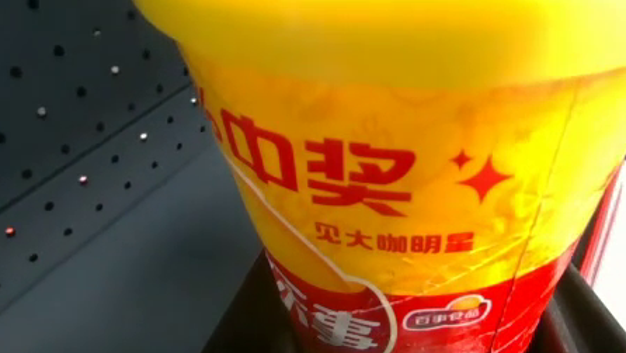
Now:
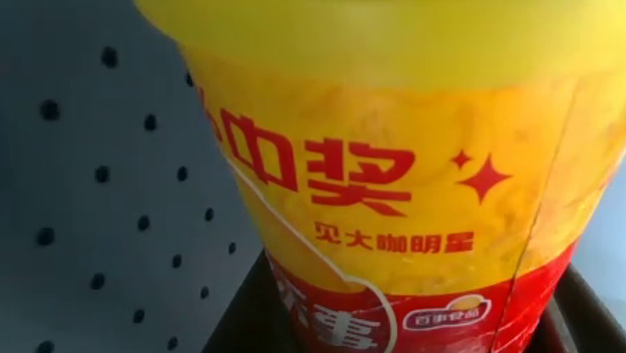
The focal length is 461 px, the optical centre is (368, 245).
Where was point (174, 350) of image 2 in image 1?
[82, 101]
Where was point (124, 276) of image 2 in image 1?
[53, 14]
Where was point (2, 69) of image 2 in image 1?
out of view
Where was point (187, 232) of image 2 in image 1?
[110, 17]
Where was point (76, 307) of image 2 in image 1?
[14, 10]
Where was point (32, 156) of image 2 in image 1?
out of view
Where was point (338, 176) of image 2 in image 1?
on the gripper
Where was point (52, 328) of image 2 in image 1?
out of view
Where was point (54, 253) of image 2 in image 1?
out of view
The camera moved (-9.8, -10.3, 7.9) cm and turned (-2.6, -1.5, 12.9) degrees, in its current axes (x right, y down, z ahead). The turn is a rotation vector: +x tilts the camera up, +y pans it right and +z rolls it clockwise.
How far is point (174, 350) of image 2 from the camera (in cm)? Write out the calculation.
Same point in image 1: (82, 101)
Lens distortion: small
Without the rotation = (82, 101) rotated by (2.6, 1.5, -12.9) degrees = (68, 147)
Parallax in y = 147 - 350 = -203 px
Pixels from centre = 147 - 245 = -98 px
Depth = (focal length × move down - pixels from centre × move ahead) / parallax = (461 × (-10.3) - (-98) × 7.9) / (-203) = (-4748.3 - (-774.2)) / (-203) = -3974.1 / (-203) = 19.6 cm
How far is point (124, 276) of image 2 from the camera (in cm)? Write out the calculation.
Same point in image 1: (53, 14)
Lens distortion: small
Without the rotation = (53, 14) rotated by (2.6, 1.5, -12.9) degrees = (19, 68)
Parallax in y = 68 - 276 = -208 px
Pixels from centre = 68 - 245 = -177 px
Depth = (focal length × move down - pixels from centre × move ahead) / parallax = (461 × (-10.3) - (-177) × 7.9) / (-208) = (-4748.3 - (-1398.3)) / (-208) = -3350 / (-208) = 16.1 cm
